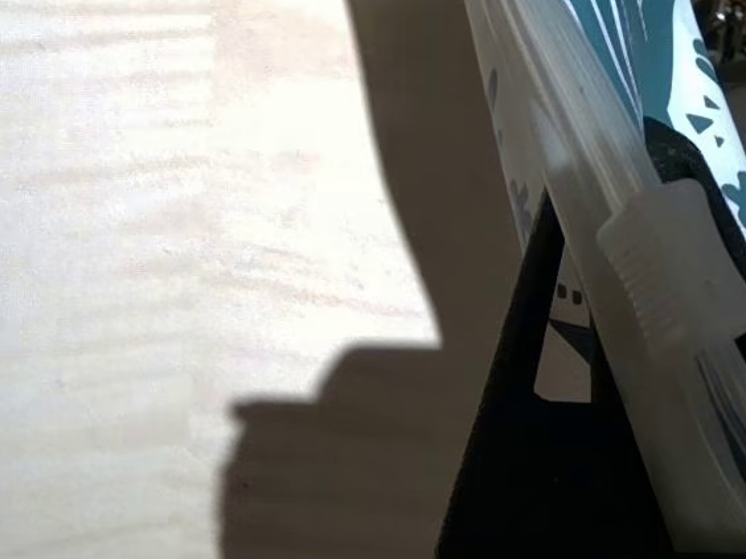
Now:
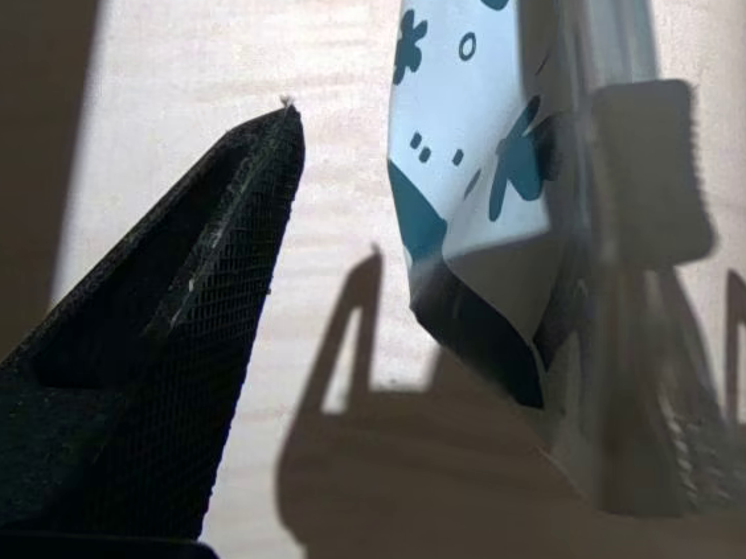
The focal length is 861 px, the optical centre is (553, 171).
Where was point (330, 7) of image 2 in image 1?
[167, 84]
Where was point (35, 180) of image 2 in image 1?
out of view
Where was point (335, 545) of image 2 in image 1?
out of view
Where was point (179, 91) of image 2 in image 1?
out of view
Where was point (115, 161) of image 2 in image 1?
out of view
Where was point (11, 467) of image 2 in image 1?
on the gripper
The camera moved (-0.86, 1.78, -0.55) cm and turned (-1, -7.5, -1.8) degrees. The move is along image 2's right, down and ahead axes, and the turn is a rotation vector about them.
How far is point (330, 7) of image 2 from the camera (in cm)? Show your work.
Same point in image 1: (167, 84)
Lens distortion: small
Without the rotation = (167, 84) rotated by (1, 7.5, 1.8) degrees = (298, 63)
Parallax in y = 63 - 7 = 56 px
Pixels from centre = 63 - 171 = -108 px
Depth = (focal length × move down - pixels from centre × move ahead) / parallax = (861 × 1.78 - (-108) × (-0.55)) / 56 = (1532.58 - 59.4) / 56 = 1473.18 / 56 = 26.3 cm
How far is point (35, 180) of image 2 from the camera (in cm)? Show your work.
Same point in image 1: out of view, so can't triangulate
Depth by eye ≈ 24.1 cm
